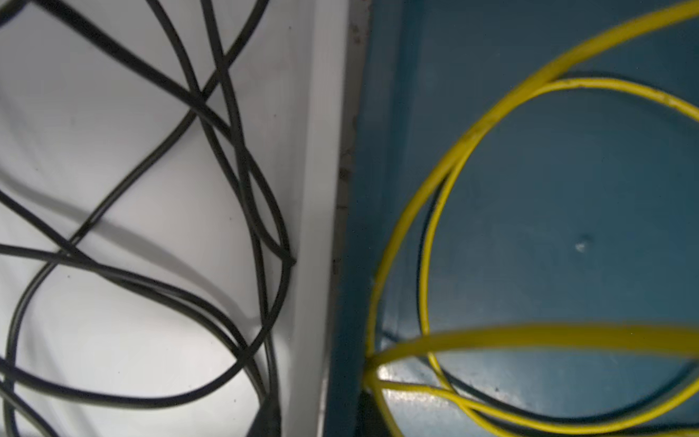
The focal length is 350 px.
> What depth does the camera see point (604, 109) at? A rough figure will do.
5 inches.
> Let me know the depth of point (460, 77). A rough figure will do.
5 inches.
> In this photo, does point (572, 293) lie less than 3.5 inches from the point the shot was taken from? (Y/N)
N.
> From the camera, how far is point (546, 88)? A rough figure will do.
5 inches.
> What is the distance between point (572, 293) and point (604, 109), measured point to point? A rough figure will do.
2 inches.
> What is the distance between the camera and point (246, 407)? A rough figure will do.
5 inches.
> Find the distance between point (213, 230) and the camera. A rough figure will do.
5 inches.
